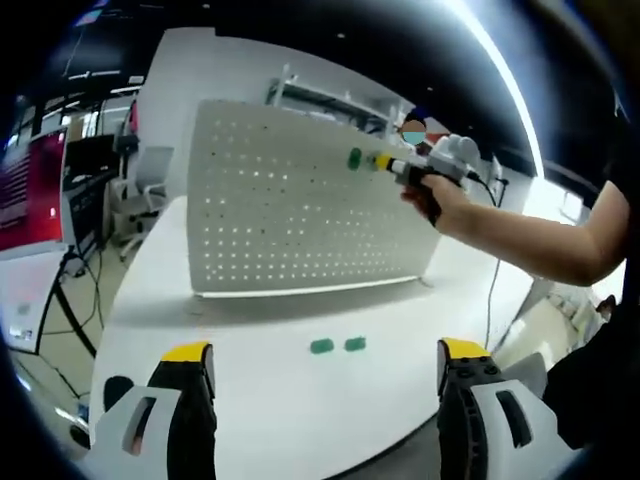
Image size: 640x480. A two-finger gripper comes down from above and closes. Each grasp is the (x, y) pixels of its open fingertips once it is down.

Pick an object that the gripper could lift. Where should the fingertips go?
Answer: [[348, 333], [363, 357]]

